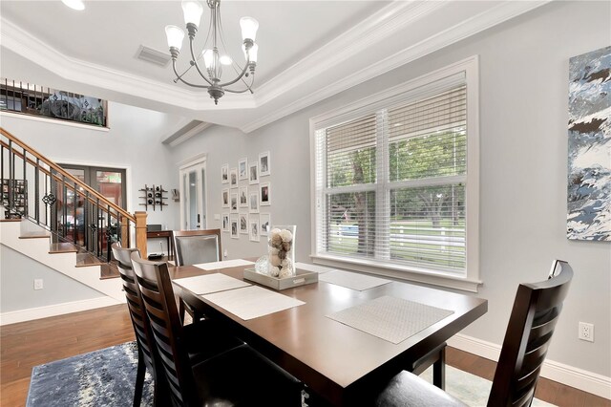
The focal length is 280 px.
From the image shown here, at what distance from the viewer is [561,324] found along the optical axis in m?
1.83

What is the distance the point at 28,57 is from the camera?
8.41 feet

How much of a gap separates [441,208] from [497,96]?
93 cm

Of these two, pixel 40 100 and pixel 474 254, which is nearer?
pixel 474 254

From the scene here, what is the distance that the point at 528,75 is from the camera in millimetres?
1934

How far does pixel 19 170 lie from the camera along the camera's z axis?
528cm

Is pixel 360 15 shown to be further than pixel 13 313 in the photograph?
No

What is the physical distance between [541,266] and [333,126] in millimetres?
2296

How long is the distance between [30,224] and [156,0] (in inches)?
164

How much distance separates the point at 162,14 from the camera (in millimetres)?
2301

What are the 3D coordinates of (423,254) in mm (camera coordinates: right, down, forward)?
(1045, 453, 2518)

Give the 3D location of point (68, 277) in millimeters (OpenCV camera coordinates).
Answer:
(-2821, 880, 3377)

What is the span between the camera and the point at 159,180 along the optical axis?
722 centimetres

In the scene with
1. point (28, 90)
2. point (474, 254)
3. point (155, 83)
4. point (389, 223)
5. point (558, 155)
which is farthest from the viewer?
point (28, 90)

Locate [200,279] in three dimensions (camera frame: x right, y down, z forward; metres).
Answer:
(-0.62, 0.45, 1.70)

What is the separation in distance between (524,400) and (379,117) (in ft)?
8.17

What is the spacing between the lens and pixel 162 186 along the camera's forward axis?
726 cm

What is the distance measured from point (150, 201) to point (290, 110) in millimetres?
5073

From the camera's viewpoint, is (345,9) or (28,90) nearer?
(345,9)

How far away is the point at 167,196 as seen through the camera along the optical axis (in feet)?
24.1

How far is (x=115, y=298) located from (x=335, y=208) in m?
3.02

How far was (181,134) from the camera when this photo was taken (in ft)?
21.0

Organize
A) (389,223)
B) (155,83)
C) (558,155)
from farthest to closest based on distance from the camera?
1. (155,83)
2. (389,223)
3. (558,155)
